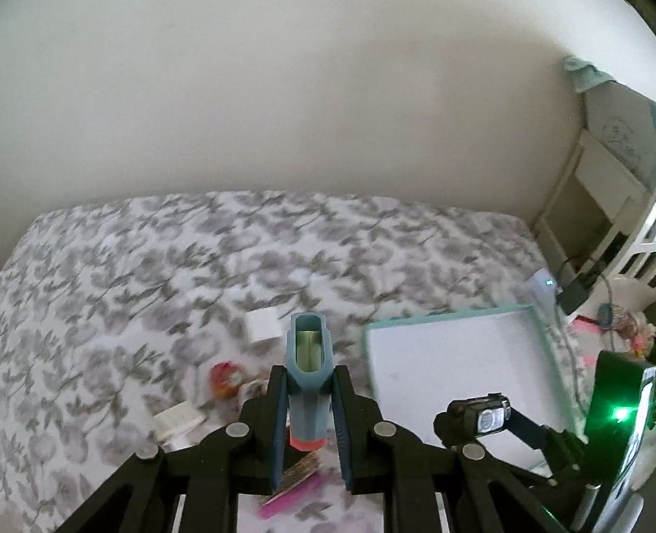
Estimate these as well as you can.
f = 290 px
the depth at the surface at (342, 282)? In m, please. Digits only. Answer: 0.414
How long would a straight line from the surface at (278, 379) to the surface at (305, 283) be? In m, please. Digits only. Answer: 0.311
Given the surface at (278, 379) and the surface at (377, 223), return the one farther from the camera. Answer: surface at (377, 223)
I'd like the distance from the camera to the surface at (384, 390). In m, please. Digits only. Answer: 0.317
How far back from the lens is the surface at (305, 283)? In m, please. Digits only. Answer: 0.411
